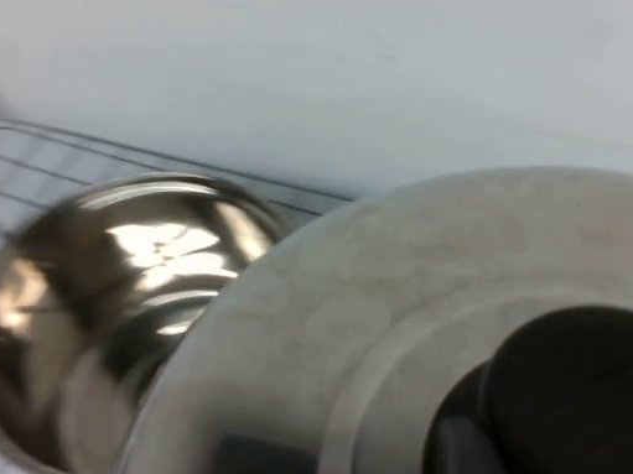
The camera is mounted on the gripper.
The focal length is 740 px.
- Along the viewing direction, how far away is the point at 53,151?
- The depth is 0.666 meters.
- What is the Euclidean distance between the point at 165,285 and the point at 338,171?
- Somewhere around 0.164 meters.
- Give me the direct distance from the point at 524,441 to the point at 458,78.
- About 0.406 meters apart.
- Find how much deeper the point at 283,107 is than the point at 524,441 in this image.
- By about 0.467 meters.
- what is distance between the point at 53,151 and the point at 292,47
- Straight line: 0.271 meters.
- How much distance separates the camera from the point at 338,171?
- It's roughly 0.590 meters from the lens.
